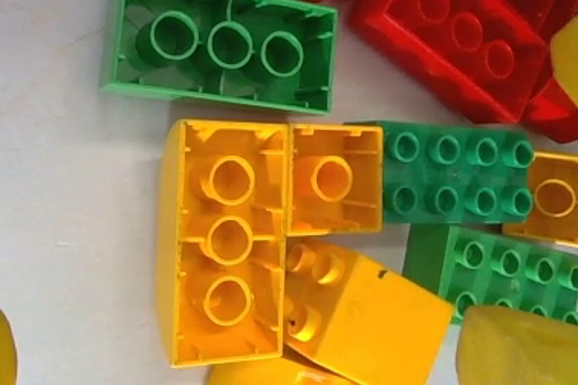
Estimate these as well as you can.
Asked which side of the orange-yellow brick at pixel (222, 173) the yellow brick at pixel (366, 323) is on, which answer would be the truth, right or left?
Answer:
Right
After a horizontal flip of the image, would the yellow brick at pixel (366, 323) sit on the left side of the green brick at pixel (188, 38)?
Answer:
Yes
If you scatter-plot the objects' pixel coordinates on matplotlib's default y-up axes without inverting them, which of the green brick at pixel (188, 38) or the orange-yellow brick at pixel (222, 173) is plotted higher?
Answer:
The orange-yellow brick
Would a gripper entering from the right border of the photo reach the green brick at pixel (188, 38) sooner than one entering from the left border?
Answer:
No
